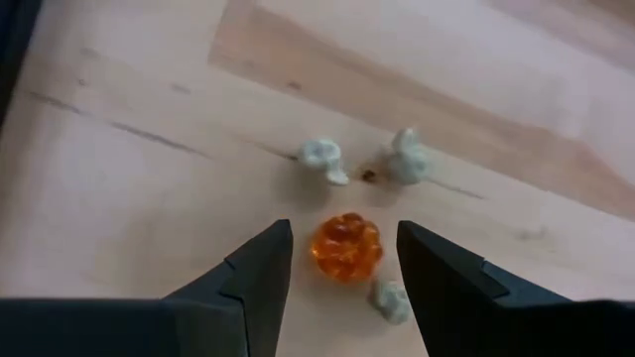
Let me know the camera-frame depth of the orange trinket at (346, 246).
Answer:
104mm
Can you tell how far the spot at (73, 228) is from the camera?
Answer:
96mm
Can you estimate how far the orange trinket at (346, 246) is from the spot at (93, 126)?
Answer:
85mm
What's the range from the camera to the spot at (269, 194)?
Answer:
105mm
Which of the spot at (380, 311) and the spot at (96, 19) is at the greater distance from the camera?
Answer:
The spot at (380, 311)
